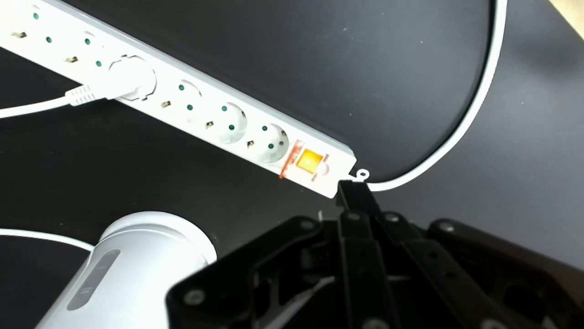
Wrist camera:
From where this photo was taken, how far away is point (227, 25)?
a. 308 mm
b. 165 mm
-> a
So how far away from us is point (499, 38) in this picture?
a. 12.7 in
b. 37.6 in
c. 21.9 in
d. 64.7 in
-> a
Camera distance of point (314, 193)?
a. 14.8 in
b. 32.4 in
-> a
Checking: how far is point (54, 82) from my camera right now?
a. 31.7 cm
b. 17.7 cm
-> a
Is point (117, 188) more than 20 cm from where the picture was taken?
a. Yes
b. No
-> a
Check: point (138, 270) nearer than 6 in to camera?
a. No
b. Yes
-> a
